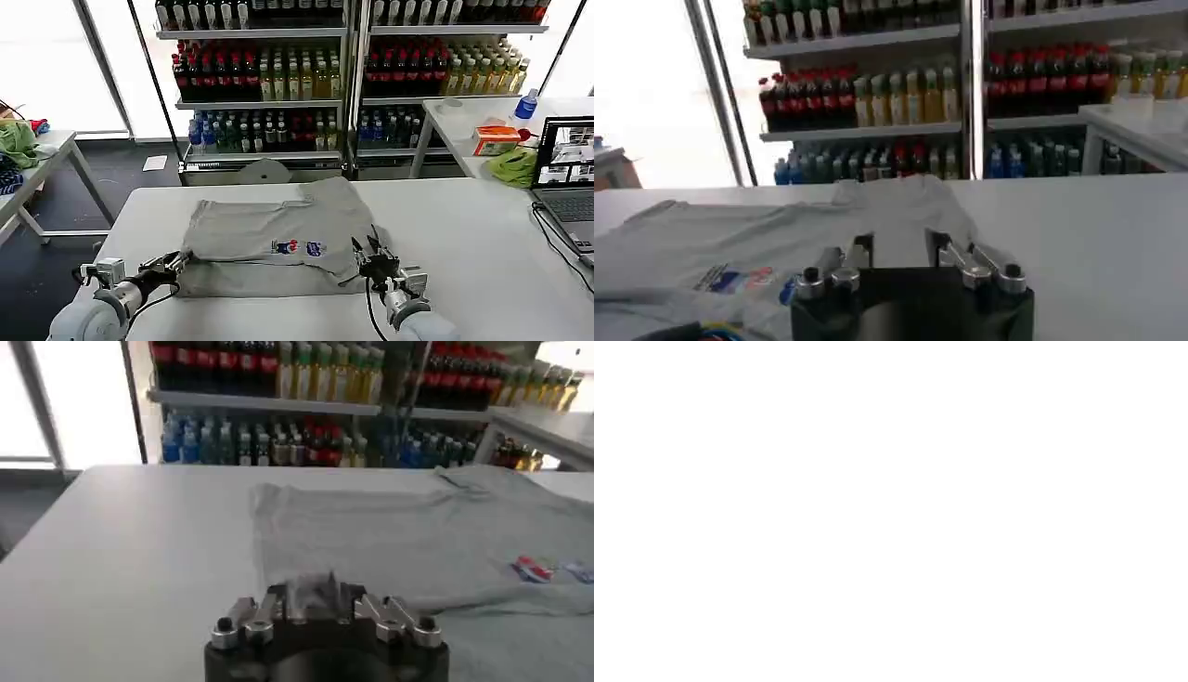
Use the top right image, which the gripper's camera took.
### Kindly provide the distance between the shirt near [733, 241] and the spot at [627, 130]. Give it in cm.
263.7 cm

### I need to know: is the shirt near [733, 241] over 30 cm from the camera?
yes

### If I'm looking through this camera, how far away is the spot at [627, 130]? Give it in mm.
2295 mm

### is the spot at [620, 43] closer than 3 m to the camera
yes

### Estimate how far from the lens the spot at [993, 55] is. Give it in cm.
119.2 cm

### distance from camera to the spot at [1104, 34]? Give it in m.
1.315 m

